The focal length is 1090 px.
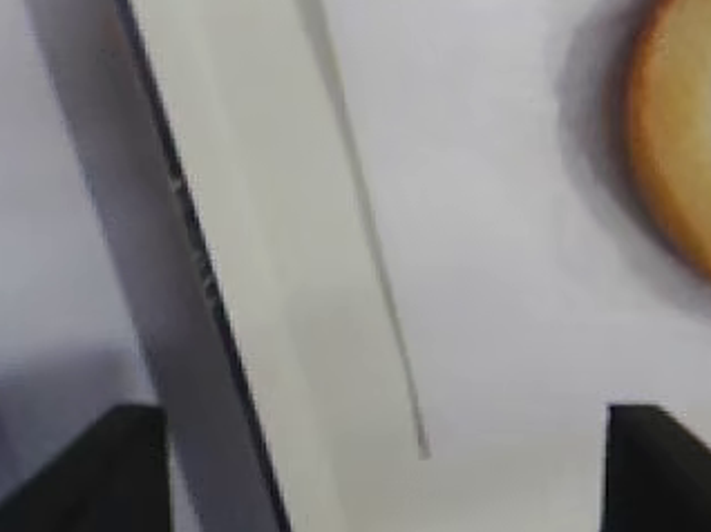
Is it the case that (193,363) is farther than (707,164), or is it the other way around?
(193,363)

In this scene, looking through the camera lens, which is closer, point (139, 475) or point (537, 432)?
point (139, 475)

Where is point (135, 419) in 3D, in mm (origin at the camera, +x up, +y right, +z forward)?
(-15, -22, 112)

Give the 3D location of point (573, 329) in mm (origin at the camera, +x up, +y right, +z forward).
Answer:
(-14, 47, 236)

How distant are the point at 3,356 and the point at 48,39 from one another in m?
0.066

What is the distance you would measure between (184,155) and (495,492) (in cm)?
10.5

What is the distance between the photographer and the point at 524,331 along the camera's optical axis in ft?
0.770

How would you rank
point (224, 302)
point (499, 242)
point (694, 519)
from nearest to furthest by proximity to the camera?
point (694, 519) → point (224, 302) → point (499, 242)

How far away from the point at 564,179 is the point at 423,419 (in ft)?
0.198

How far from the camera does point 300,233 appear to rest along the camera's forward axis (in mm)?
223

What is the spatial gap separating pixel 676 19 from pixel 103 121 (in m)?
0.111

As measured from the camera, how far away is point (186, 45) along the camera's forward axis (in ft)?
0.672

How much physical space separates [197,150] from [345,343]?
0.053 metres

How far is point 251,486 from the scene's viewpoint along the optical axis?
244 mm

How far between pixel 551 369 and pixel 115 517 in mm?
153

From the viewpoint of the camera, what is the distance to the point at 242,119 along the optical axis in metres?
0.214

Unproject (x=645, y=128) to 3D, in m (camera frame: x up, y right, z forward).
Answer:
(0.026, 0.055, 0.207)

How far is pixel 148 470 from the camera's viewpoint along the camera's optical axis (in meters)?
0.110

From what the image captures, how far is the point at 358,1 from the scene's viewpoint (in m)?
0.208

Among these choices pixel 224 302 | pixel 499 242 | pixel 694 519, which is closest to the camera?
pixel 694 519

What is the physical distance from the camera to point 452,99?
0.216 m

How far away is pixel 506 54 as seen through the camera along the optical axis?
21.4 cm
